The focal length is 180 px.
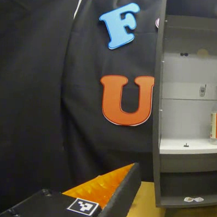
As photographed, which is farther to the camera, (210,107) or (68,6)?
(68,6)

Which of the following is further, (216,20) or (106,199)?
(216,20)

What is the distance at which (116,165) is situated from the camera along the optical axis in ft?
3.031

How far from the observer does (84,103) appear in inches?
37.92

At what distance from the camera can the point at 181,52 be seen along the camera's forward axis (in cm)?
61.8

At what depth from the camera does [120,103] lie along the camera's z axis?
35.13 inches

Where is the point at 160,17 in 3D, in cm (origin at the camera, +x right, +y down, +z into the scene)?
(11.8, -27.5, 39.7)

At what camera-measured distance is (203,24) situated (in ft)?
1.918

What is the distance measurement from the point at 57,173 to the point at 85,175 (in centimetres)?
18.0

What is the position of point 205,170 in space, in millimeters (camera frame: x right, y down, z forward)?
(364, 307, 601)

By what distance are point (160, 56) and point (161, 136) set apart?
14.92 inches

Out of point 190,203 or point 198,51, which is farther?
point 198,51

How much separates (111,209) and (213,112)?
446 mm

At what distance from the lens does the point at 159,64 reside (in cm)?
39.7

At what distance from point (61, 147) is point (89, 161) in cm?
18.1

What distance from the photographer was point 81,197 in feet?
0.342

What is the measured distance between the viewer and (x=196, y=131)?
61.1cm

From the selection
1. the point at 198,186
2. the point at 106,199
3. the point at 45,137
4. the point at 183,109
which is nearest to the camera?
the point at 106,199

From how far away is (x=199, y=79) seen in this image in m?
0.598

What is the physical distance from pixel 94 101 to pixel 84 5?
0.714 meters

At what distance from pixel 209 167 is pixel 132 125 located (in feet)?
1.402

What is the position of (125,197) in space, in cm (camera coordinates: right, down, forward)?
(0.5, 7.5, 11.8)

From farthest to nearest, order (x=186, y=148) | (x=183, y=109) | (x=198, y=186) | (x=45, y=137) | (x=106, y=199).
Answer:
1. (x=45, y=137)
2. (x=183, y=109)
3. (x=198, y=186)
4. (x=186, y=148)
5. (x=106, y=199)
